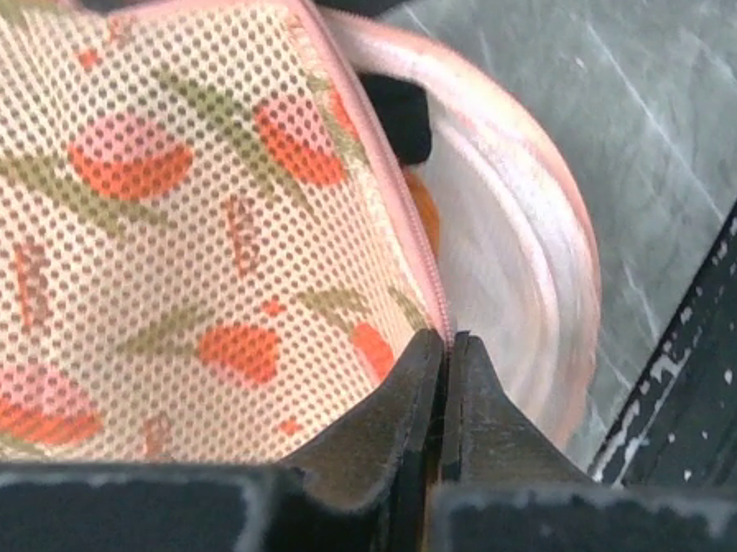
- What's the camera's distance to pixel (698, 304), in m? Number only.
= 0.258
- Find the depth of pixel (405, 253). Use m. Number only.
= 0.159
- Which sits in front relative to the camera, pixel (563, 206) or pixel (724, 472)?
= pixel (563, 206)
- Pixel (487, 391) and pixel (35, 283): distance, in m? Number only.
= 0.132
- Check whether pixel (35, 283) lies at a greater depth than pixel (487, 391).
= Yes.
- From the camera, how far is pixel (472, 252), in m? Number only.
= 0.204
